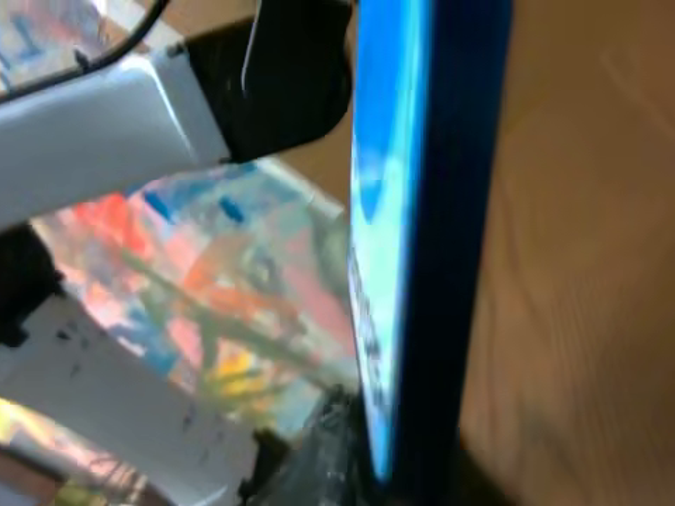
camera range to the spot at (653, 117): 45 cm
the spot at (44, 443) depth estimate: 144 cm
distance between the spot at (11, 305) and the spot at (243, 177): 64 cm
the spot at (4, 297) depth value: 28 cm
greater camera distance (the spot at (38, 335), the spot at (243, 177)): The spot at (243, 177)
